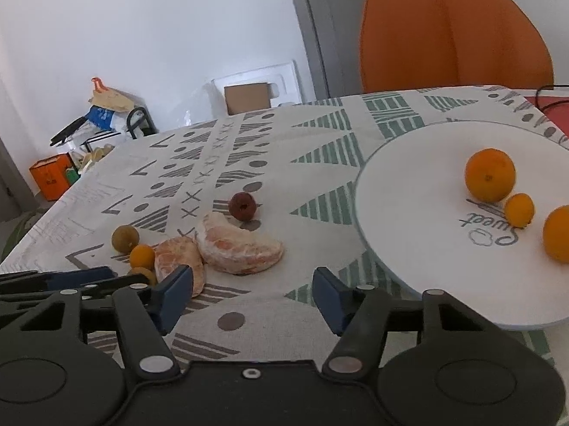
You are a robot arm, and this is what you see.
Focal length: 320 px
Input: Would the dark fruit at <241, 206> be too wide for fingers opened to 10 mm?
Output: yes
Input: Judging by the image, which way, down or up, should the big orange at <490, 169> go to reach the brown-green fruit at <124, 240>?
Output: down
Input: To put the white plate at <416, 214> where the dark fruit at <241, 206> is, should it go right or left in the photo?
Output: left
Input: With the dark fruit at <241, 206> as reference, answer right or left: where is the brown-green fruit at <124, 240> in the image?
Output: left
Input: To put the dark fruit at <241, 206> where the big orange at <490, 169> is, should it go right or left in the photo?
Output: right
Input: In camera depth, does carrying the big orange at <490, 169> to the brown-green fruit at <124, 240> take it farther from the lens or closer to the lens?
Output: farther
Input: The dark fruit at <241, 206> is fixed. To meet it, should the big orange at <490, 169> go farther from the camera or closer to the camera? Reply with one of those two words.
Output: farther
